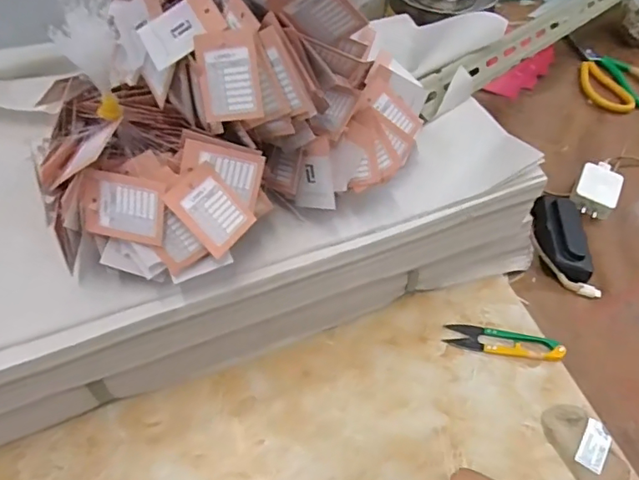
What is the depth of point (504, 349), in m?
0.45
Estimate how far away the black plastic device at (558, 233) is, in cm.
54.1
